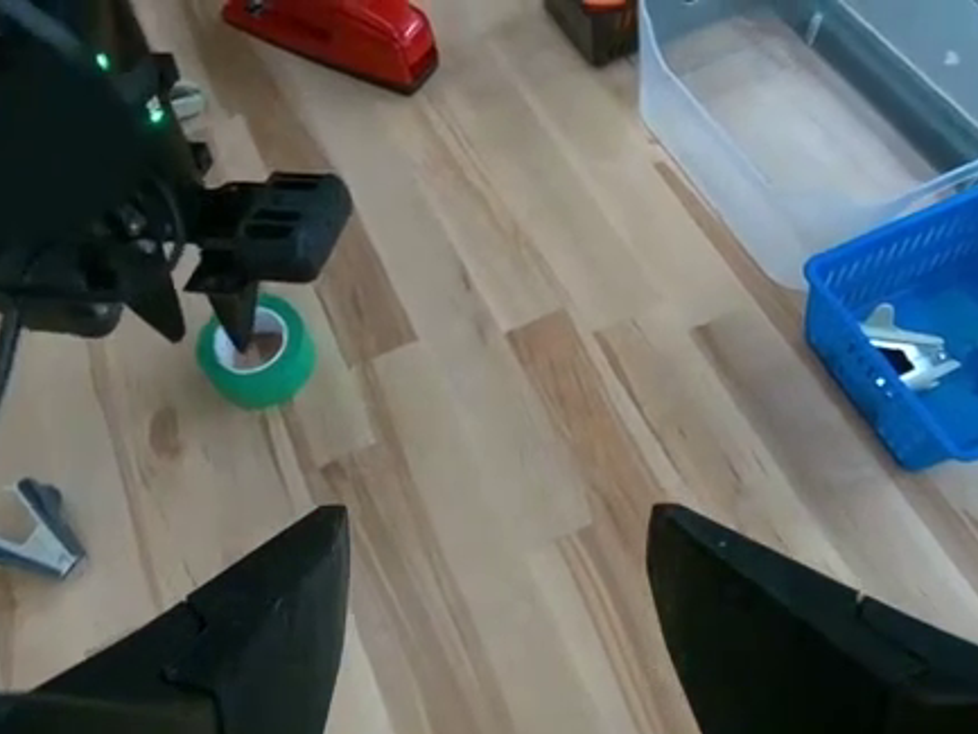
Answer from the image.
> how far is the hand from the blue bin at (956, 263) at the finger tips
about 0.40 m
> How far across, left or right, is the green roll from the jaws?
left by 0.11 m
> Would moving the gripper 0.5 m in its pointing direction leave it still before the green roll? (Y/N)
N
